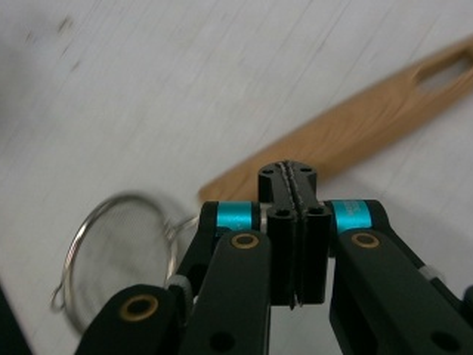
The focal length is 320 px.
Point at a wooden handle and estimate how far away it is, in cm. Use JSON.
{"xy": [385, 111], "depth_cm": 12.3}
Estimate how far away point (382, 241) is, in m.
0.068
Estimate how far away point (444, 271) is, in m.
0.104
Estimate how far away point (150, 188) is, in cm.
17.2
